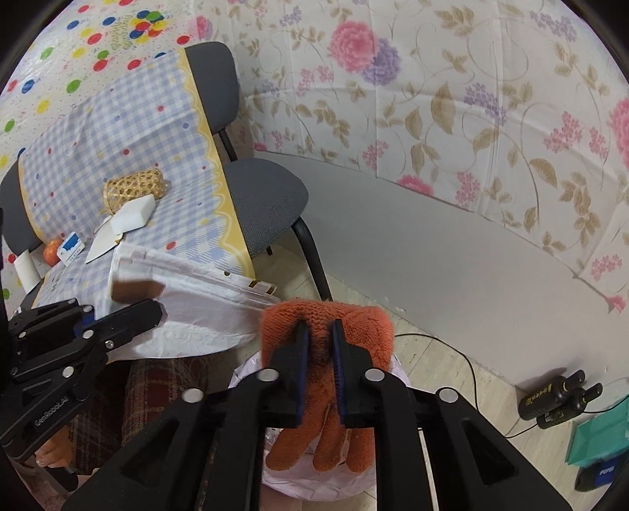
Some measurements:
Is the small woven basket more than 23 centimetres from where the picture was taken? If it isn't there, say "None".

Yes.

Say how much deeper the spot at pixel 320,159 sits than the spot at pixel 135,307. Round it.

44 centimetres.

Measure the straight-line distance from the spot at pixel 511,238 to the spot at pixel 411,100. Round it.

29 centimetres.

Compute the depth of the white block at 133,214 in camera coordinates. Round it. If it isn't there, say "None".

32 centimetres.

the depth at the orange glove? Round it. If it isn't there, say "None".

12 centimetres.

